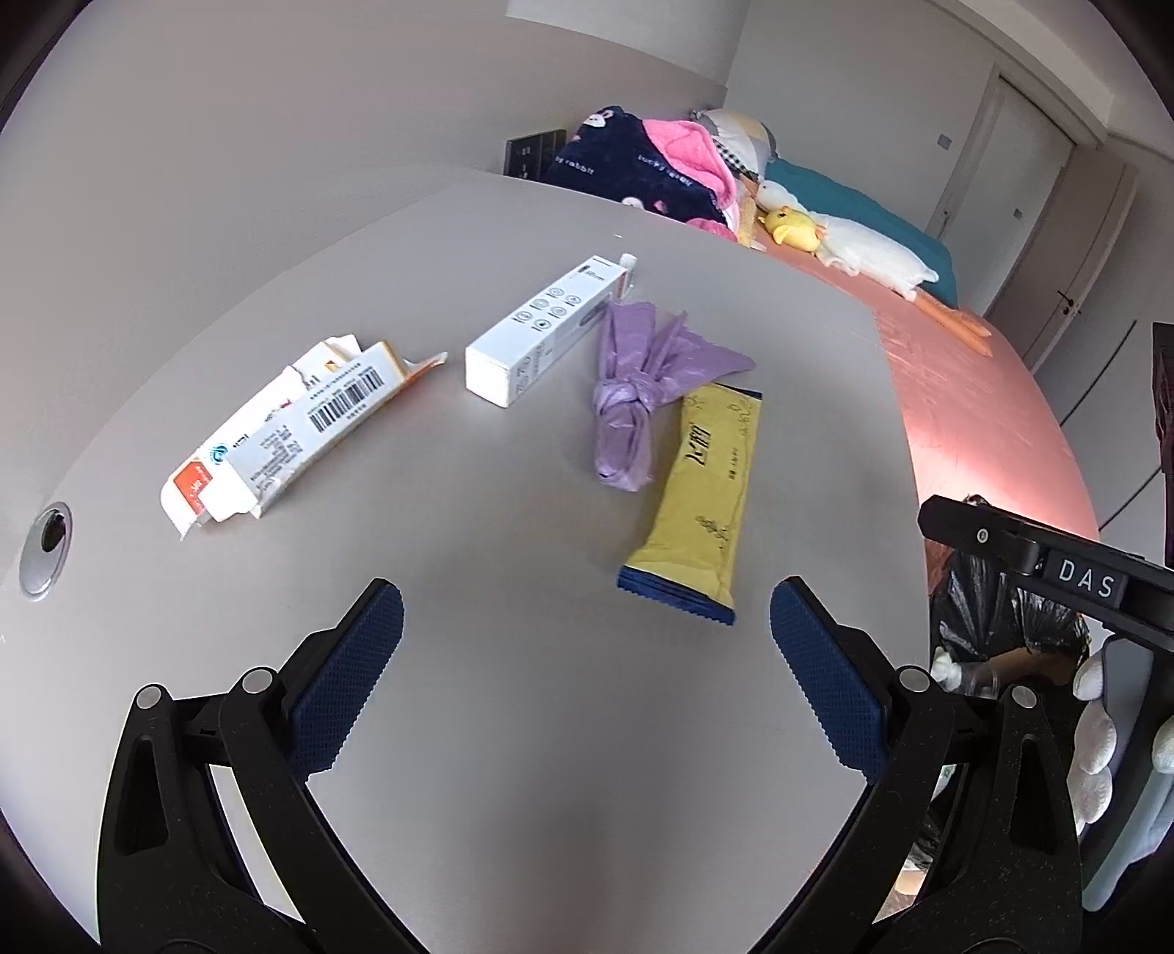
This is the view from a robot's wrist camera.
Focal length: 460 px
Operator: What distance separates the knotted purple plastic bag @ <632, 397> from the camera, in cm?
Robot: Around 22.1 centimeters
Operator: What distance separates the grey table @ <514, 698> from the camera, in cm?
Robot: Around 14.2 centimeters
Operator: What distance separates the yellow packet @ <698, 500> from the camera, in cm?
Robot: Around 18.1 centimeters
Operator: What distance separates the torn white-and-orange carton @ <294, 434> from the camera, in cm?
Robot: Around 14.9 centimeters
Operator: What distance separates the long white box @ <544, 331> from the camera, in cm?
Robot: Around 22.8 centimeters
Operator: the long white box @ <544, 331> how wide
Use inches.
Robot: Around 1.4 inches
